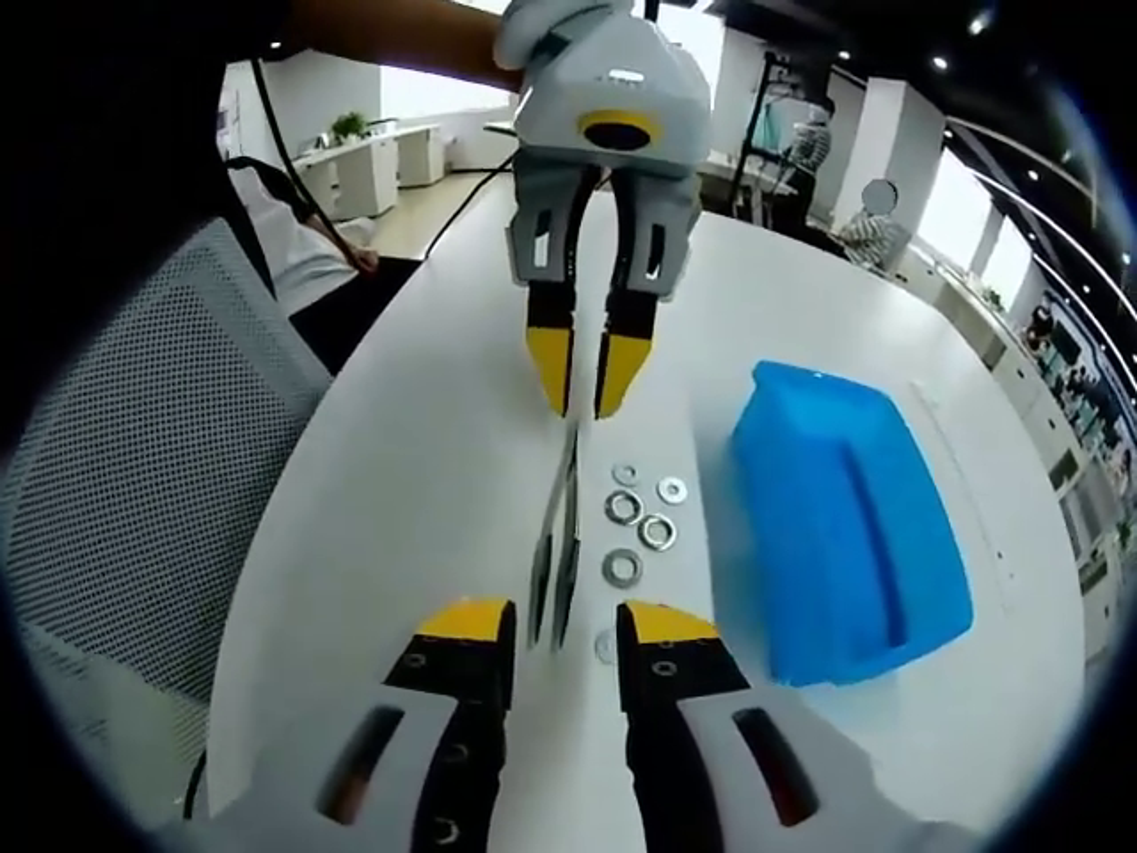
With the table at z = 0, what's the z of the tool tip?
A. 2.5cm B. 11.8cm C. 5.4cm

A

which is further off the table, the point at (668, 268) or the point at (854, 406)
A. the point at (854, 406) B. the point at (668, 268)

B

